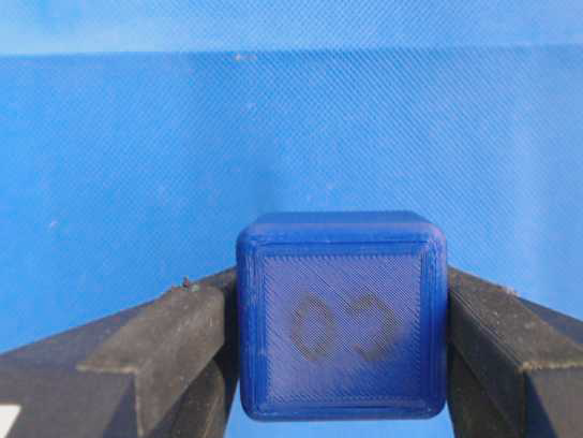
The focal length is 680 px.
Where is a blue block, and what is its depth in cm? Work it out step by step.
Position in the image: (341, 317)
Opposite edges: (238, 317), (444, 314)
Span in the image = sqrt((444 - 238)^2 + (317 - 314)^2) = 206 px
True span ≈ 3.8 cm
Distance from the camera = focal length * true span / span in the image = 680 * 3.8 / 206 = 12.5 cm
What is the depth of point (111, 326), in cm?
11.2
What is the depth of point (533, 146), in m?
0.22
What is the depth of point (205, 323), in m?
0.12
